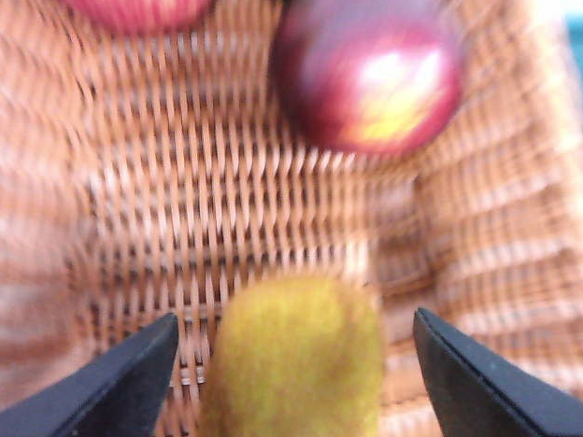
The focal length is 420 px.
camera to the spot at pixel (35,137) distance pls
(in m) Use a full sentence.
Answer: In this image, the depth of the spot at pixel (35,137) is roughly 0.141 m.
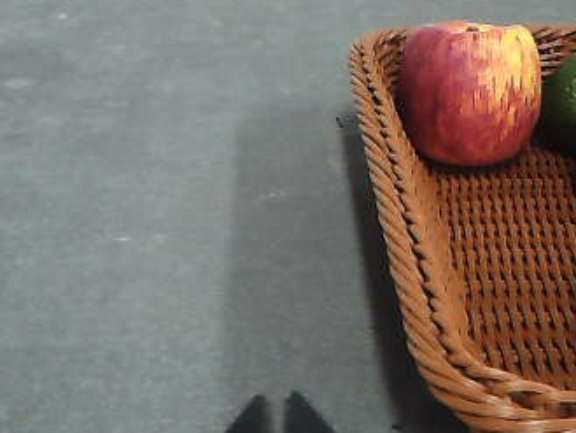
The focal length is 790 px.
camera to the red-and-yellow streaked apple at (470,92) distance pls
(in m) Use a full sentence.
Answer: In this image, the depth of the red-and-yellow streaked apple at (470,92) is roughly 0.370 m.
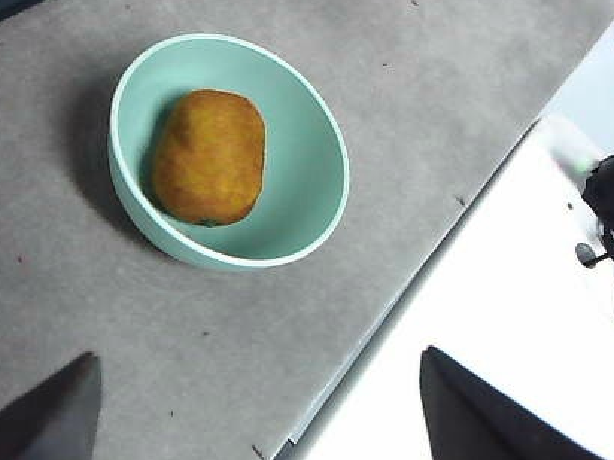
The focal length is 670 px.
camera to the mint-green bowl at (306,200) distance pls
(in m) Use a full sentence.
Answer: In this image, the depth of the mint-green bowl at (306,200) is roughly 0.345 m.
